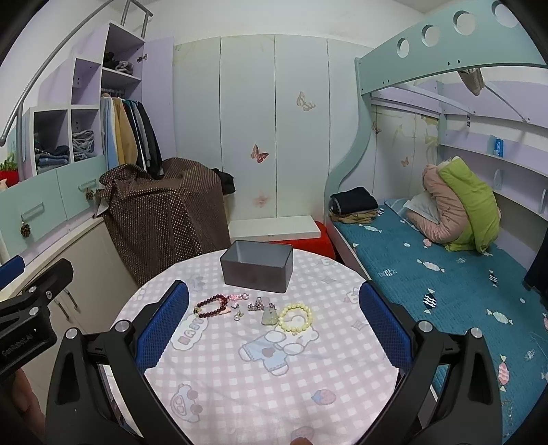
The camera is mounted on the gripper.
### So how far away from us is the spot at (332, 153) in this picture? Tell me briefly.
From where the picture was taken, the spot at (332, 153) is about 1.49 m away.

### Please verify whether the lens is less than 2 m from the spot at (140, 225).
Yes.

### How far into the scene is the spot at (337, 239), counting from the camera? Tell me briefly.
The spot at (337, 239) lies at roughly 1.38 m from the camera.

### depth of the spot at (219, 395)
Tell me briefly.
In this image, the depth of the spot at (219, 395) is roughly 0.22 m.

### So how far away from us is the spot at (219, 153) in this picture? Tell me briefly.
In camera coordinates, the spot at (219, 153) has a depth of 1.45 m.

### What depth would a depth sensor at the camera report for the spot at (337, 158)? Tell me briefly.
The spot at (337, 158) has a depth from the camera of 1.50 m.

